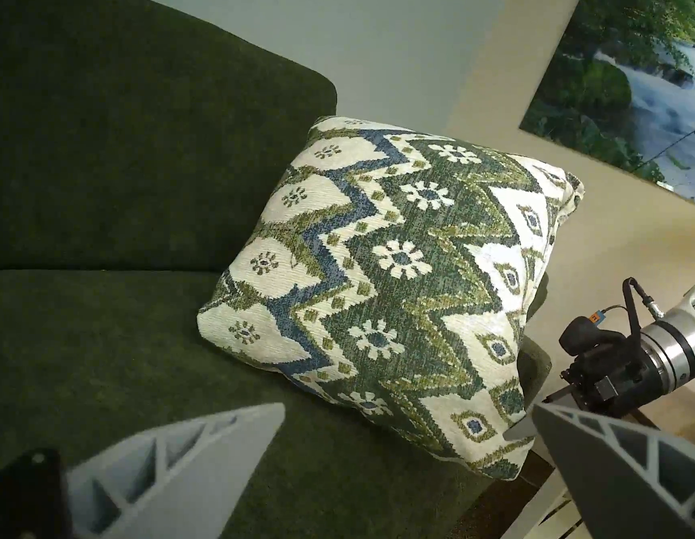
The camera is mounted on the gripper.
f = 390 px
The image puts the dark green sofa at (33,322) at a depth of 16.7 inches.
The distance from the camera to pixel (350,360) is 15.4 inches.
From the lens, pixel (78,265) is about 23.1 inches away.
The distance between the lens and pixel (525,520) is 33.7 inches.
